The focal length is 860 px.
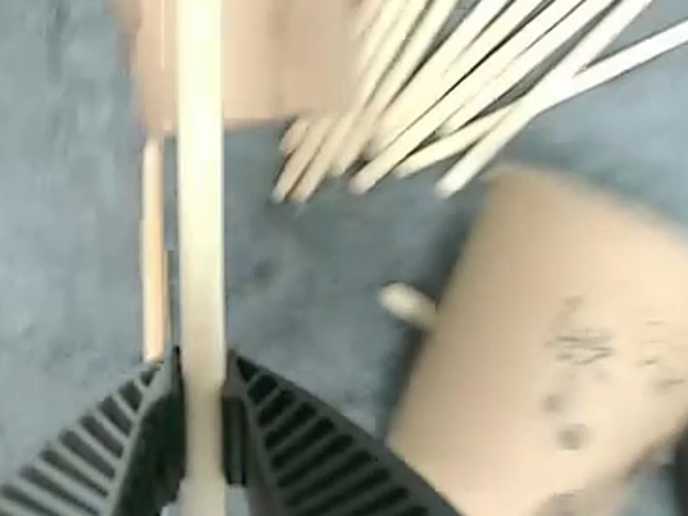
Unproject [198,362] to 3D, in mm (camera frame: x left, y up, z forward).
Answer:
(21, -15, 123)

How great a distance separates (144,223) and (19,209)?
1.14 inches

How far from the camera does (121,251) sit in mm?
198

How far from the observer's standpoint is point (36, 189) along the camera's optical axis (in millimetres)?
191

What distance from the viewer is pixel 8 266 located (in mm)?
193

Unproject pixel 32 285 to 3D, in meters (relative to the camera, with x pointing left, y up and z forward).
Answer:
(0.073, -0.007, 0.196)

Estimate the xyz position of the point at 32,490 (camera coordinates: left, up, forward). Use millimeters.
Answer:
(34, -26, 93)

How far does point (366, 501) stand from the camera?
0.10m

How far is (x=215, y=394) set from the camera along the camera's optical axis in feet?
0.40

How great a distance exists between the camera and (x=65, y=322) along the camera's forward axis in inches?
7.84

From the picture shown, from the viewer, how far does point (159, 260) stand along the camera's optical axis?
0.20m

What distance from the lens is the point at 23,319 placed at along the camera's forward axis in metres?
0.20

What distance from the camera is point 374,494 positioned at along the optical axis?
0.320ft
